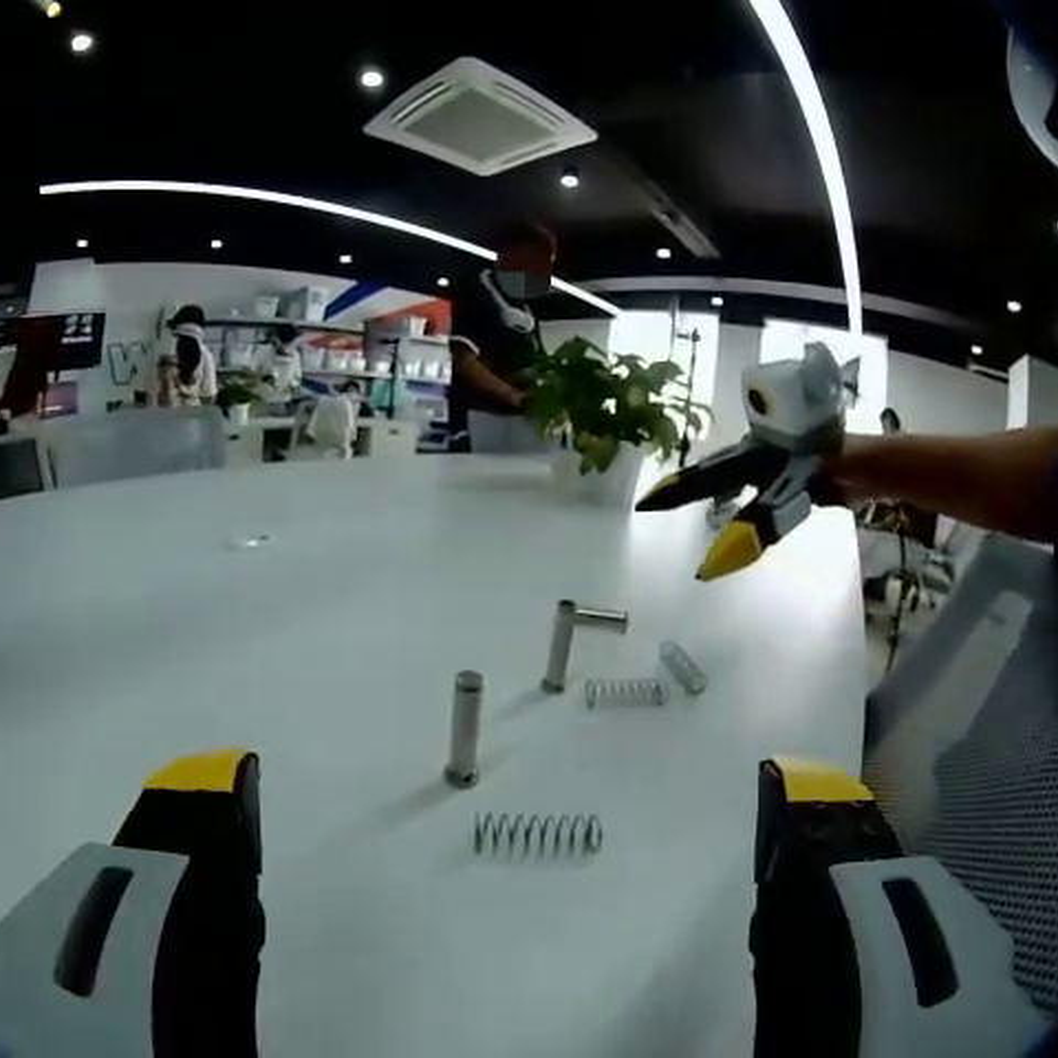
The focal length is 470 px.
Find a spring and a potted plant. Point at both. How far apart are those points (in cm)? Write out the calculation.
Spring: at (545, 836), depth ≈ 17.1 cm
Potted plant: at (613, 406), depth ≈ 82.8 cm
Difference in the image plane ≈ 41.7 cm
Depth difference = 82.8 - 17.1 = 65.7 cm
Total distance = sqrt(difference in the image plane^2 + depth difference^2) = sqrt(41.7^2 + 65.7^2) = 77.8 cm
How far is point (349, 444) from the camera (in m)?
2.824
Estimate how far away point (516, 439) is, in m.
1.536
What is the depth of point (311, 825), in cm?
15.6
